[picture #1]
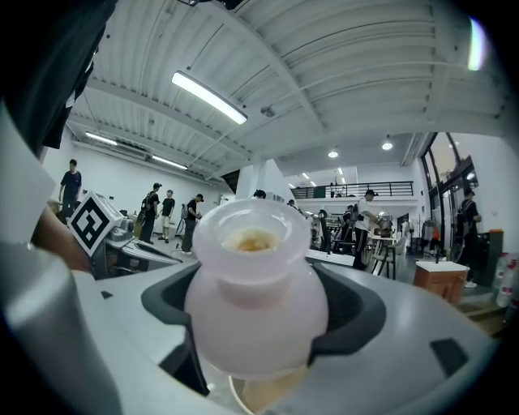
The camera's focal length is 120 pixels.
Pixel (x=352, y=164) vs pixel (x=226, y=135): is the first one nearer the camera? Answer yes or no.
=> no
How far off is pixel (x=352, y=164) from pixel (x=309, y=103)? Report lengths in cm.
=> 610 centimeters
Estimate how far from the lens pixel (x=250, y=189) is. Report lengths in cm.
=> 278 centimeters
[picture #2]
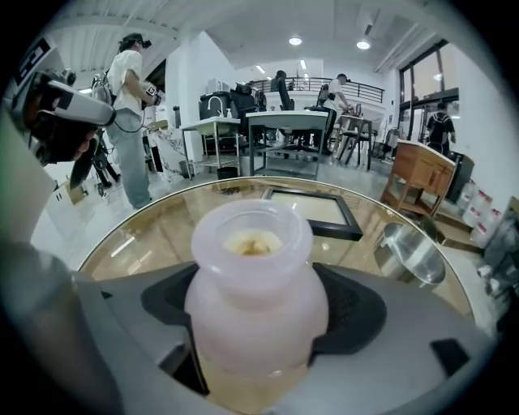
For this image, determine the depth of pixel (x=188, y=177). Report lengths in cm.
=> 180 centimeters
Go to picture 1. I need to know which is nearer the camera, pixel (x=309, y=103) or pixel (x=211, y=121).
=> pixel (x=309, y=103)
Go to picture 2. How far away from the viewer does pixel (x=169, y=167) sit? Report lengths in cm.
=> 159 centimeters
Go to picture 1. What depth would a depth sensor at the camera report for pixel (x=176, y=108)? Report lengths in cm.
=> 164 centimeters
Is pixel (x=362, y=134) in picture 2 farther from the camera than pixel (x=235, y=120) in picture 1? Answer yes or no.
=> no
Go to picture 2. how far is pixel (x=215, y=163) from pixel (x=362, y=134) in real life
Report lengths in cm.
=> 192 centimeters
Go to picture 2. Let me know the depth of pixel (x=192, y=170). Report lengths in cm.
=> 185 centimeters
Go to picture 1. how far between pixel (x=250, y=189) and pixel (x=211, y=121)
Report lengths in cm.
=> 167 centimeters
